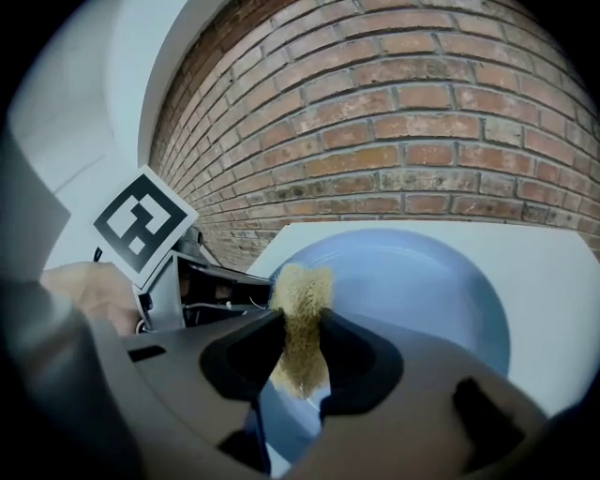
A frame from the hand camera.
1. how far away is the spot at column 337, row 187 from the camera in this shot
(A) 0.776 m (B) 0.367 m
(B)
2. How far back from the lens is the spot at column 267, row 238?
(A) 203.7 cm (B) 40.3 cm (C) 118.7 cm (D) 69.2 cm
(D)
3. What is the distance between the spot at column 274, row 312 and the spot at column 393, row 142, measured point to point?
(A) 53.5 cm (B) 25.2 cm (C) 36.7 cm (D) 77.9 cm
(C)
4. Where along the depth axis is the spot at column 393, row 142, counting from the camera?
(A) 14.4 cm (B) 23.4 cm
(B)
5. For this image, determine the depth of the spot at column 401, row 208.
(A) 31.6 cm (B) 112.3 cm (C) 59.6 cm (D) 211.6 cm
(A)
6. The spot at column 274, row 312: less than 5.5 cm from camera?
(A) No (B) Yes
(A)
